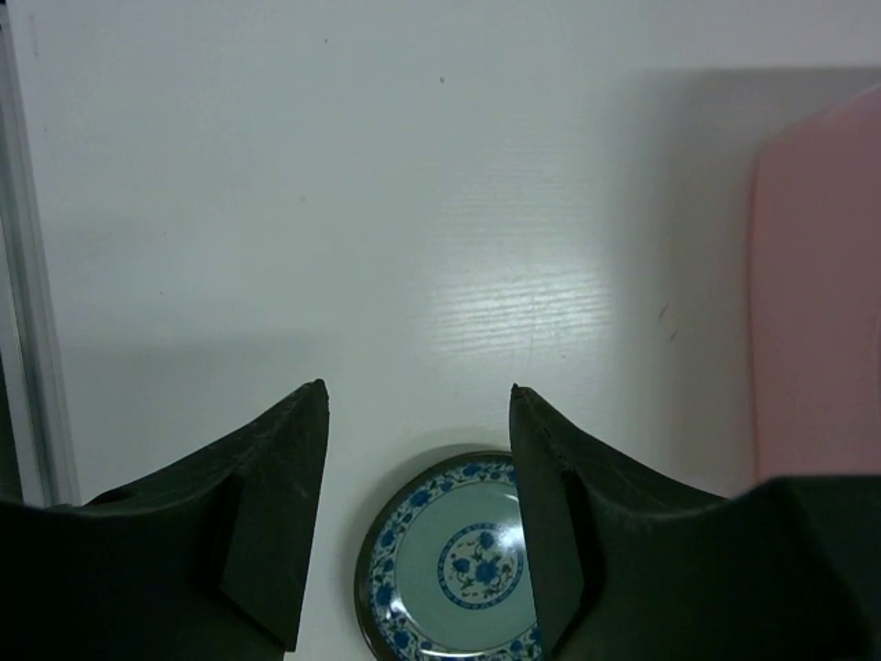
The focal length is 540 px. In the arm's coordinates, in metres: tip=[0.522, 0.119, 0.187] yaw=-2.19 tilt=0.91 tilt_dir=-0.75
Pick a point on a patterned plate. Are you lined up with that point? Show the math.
Patterned plate: at (442, 574)
Where the gripper would land if lowered vertically: (384, 371)
Offset right in the image ≈ 0.034 m
Offset up in the image ≈ -0.122 m
Image right, in the arm's axes = (cos(yaw), sin(yaw)) = (cos(-2.19), sin(-2.19)) = (-0.580, -0.814)
Image up, in the arm's axes = (-sin(yaw), cos(yaw)) = (0.814, -0.580)
Move = offset right × image right + offset up × image up = 0.034 × (-0.580, -0.814) + (-0.122) × (0.814, -0.580) = (-0.119, 0.043) m
Target = tip + move = (0.522, 0.119) + (-0.119, 0.043) = (0.403, 0.162) m
Distance to move = √((-0.119)² + 0.043²) = 0.127 m
Lined up (within 0.02 m)? 0.127 ≥ 0.02, so no
